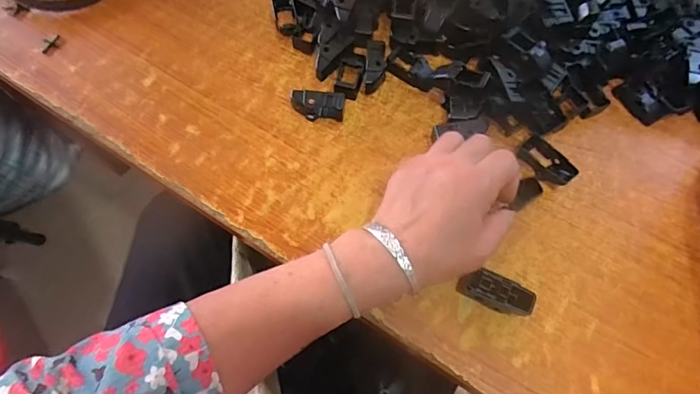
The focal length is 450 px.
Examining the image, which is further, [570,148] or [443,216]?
[570,148]

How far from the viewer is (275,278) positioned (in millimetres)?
299

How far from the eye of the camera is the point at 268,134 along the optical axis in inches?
16.34

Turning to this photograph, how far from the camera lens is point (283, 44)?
0.462 metres

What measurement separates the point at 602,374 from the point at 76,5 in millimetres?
600

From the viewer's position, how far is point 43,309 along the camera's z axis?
0.982 metres

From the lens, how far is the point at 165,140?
413 millimetres

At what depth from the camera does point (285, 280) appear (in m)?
0.298

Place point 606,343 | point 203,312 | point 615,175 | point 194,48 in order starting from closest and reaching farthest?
point 203,312
point 606,343
point 615,175
point 194,48

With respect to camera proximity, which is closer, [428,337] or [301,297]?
[301,297]

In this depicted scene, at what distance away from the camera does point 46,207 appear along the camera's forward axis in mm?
1030

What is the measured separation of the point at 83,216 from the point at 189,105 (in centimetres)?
80.1

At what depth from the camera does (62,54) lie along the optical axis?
17.93 inches

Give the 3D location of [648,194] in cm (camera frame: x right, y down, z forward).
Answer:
(25.6, -0.2, 38.9)

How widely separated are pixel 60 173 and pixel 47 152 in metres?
0.066

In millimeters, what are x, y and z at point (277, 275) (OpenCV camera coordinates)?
(-48, 52, 301)

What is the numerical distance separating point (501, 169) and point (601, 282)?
5.22 inches

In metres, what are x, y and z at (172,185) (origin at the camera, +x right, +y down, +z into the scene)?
(-0.156, -0.010, 0.398)

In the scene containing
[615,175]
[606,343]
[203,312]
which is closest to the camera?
[203,312]

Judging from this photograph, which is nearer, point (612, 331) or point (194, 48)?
point (612, 331)

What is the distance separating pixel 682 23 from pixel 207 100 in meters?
0.471

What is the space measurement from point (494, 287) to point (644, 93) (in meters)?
0.242

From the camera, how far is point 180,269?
0.466 meters
